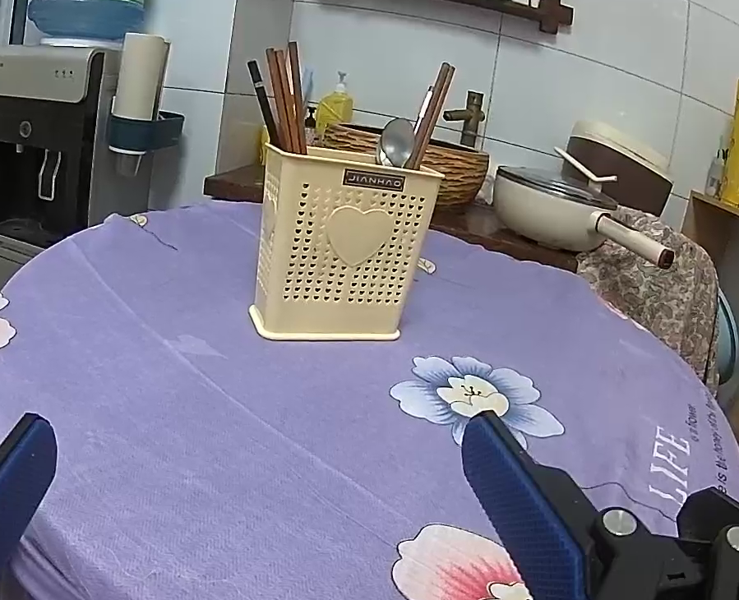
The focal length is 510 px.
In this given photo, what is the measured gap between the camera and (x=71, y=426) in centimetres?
25.1

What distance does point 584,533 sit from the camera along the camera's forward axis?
0.07 m

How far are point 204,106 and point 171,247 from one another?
604 mm

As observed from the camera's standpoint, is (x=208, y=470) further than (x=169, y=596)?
Yes

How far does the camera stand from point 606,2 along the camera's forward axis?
3.809 feet

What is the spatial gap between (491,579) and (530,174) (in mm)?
954

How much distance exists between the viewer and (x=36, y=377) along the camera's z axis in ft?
0.91

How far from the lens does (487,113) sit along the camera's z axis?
1.32 m

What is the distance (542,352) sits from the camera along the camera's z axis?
19.53 inches

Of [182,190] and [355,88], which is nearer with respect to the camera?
[182,190]

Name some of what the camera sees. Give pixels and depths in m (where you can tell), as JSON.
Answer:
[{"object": "cream perforated utensil holder", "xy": [343, 249], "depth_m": 0.405}, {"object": "purple flowered cloth", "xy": [223, 446], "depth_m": 0.278}, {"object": "metal spoon", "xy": [394, 141], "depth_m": 0.451}, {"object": "water dispenser", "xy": [48, 151]}]

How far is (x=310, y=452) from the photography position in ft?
0.97

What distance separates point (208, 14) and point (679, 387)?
3.564 ft

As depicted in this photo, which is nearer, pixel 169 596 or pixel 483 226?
pixel 169 596

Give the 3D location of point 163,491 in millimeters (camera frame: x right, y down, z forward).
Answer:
(-101, 101, 231)

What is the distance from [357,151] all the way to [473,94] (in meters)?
0.46

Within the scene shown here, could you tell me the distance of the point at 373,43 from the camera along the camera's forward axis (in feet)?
4.23

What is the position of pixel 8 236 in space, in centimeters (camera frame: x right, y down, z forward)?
(-75.5, -13.0, 86.4)
